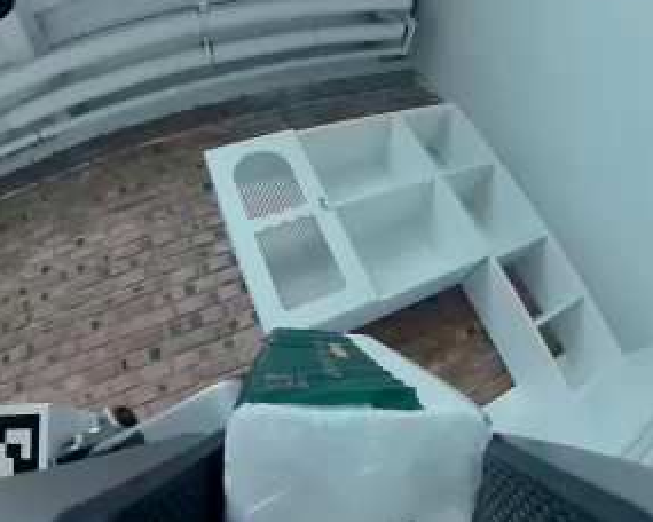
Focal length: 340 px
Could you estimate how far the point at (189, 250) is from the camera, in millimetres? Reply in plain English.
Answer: Depth: 1227 mm.
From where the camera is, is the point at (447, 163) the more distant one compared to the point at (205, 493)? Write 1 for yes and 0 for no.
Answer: 1
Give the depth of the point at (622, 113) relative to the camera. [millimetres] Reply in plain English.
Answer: 868 mm from the camera.
